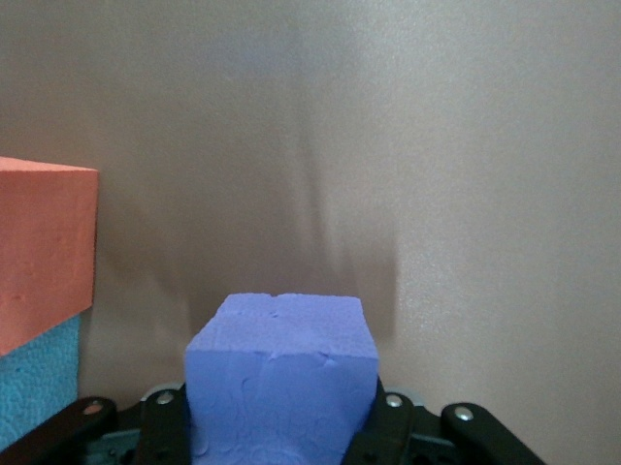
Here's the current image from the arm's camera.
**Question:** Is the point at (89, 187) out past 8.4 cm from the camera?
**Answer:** yes

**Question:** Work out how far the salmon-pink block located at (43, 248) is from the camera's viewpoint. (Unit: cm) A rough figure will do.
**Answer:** roughly 13 cm

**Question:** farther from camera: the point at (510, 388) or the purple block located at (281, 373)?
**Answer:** the point at (510, 388)

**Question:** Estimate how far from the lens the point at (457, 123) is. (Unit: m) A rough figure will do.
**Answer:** roughly 0.15 m

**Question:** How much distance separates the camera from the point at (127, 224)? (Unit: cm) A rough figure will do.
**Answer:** roughly 16 cm

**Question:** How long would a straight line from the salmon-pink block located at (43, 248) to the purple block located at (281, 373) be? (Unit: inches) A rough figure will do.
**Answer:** roughly 4 in

